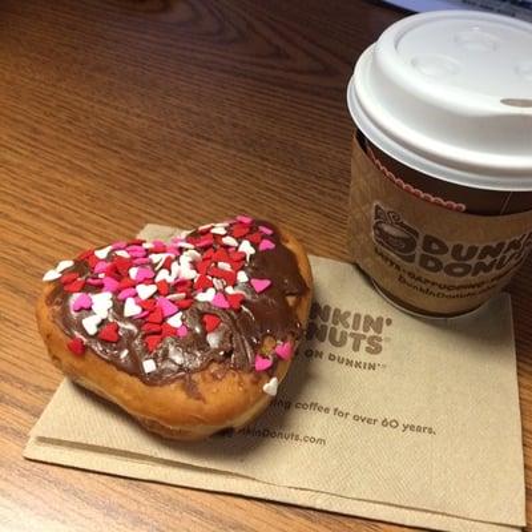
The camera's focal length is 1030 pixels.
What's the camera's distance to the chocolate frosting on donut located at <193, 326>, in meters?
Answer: 0.348 m
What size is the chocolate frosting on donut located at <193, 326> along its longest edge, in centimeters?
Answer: 8.7 cm
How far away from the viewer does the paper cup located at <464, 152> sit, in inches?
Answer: 13.4 in
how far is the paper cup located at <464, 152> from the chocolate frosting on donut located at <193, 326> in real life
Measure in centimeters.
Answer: 10.8 cm
